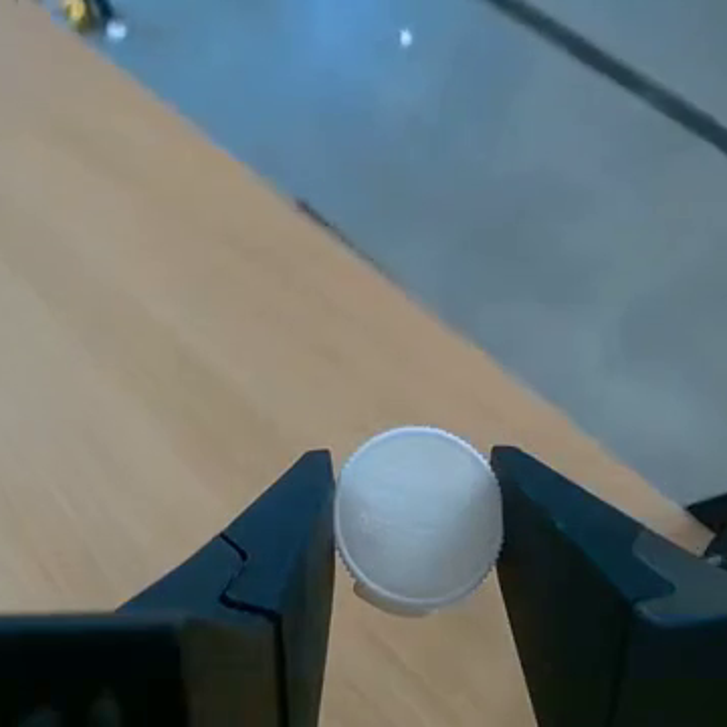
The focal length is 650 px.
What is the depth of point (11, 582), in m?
0.17
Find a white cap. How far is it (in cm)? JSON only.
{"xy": [419, 501], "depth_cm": 9.4}
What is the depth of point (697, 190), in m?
1.29
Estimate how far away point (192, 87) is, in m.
1.28
